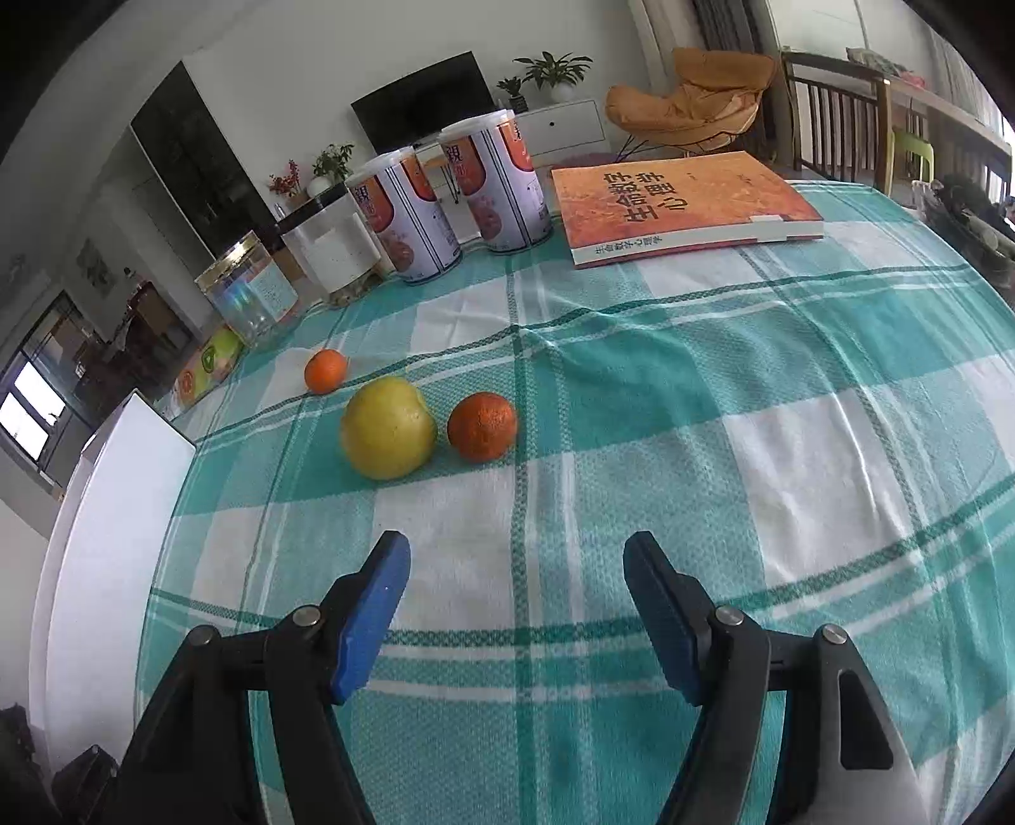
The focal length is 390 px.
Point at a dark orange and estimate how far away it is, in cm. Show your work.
Pixel: (481, 425)
Edge pixels: (446, 427), (517, 427)
Apparent size = 517 - 446 = 71 px
Actual size ≈ 3.3 cm
Distance from the camera = focal length × actual size / apparent size = 390 × 3.3 / 71 = 18.1 cm
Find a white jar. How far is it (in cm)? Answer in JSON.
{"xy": [333, 251], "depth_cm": 31.8}
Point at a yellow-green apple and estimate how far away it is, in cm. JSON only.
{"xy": [389, 427], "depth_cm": 17.0}
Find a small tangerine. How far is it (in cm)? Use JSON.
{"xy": [325, 372], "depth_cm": 26.0}
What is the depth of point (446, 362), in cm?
24.1
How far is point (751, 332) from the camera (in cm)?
17.5
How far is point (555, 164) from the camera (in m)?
2.01
